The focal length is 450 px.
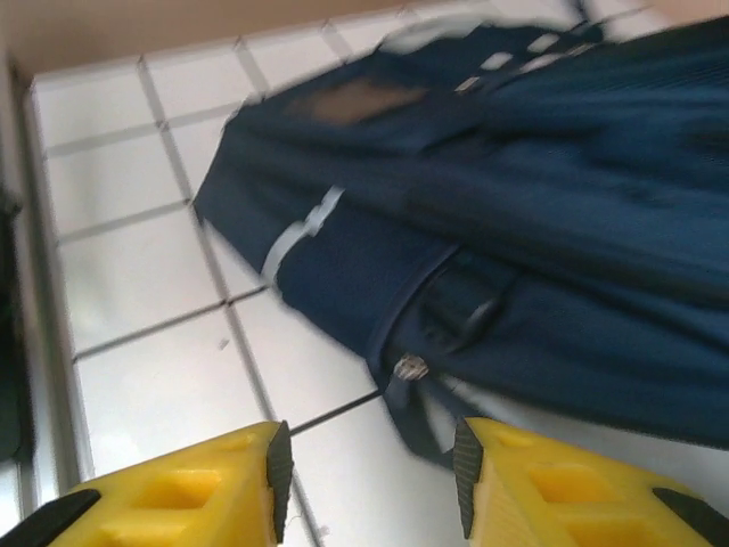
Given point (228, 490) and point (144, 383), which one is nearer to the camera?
point (228, 490)

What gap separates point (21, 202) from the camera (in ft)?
1.113

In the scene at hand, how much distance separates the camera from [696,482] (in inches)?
10.21

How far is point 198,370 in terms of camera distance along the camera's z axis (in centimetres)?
28.0

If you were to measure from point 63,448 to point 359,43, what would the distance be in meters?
0.455

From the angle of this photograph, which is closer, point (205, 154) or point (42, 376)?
point (42, 376)

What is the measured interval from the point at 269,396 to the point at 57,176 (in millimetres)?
261

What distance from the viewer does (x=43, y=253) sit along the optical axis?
0.319 meters

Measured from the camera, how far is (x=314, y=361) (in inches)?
11.32

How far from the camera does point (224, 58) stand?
18.12 inches

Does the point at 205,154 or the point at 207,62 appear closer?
the point at 205,154

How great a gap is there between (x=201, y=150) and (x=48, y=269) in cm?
15.0

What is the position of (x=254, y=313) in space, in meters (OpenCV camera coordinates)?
(-0.074, 0.024, 0.304)

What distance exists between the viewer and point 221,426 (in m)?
0.263

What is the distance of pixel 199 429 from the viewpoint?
0.857 feet

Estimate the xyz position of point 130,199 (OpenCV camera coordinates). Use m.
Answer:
(-0.184, -0.062, 0.351)

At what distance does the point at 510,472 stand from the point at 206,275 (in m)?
0.286

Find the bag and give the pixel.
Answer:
(547,252)
